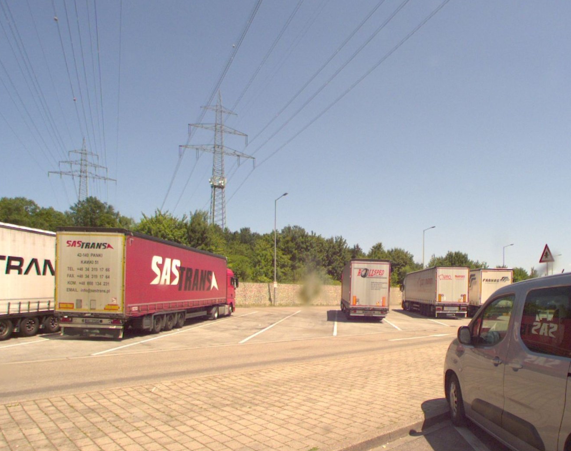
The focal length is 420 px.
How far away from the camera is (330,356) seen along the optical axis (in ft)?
35.4

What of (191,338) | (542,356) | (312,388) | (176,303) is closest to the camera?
(542,356)

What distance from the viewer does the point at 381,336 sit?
1720 centimetres

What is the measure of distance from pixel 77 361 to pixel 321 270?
4782cm

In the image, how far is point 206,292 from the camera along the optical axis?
24.6m

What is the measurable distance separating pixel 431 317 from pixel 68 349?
26581 mm

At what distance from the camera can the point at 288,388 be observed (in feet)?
21.2

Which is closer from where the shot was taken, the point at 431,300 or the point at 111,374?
the point at 111,374

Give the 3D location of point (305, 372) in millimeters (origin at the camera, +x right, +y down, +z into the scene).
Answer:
(396, 2779, 7765)

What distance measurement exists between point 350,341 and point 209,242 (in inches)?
1335

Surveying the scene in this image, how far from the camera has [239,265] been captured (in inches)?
1959

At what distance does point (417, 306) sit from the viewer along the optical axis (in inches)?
1556

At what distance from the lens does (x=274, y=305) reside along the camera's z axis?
48014 millimetres

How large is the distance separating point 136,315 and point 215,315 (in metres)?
10.4

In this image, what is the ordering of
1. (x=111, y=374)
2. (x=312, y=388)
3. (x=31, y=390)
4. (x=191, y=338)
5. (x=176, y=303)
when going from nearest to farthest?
(x=312, y=388), (x=31, y=390), (x=111, y=374), (x=191, y=338), (x=176, y=303)

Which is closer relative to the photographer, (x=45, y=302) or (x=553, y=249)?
(x=553, y=249)

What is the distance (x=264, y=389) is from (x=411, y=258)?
68.6 m

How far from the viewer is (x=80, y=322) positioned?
15.9 metres

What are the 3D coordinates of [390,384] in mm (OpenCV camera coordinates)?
(1759, 2597, 6584)

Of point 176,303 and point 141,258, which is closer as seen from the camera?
point 141,258

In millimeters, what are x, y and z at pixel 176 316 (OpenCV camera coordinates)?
(-5128, 4312, 20320)

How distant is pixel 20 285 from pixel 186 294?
702 cm

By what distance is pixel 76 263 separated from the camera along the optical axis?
15.9 meters
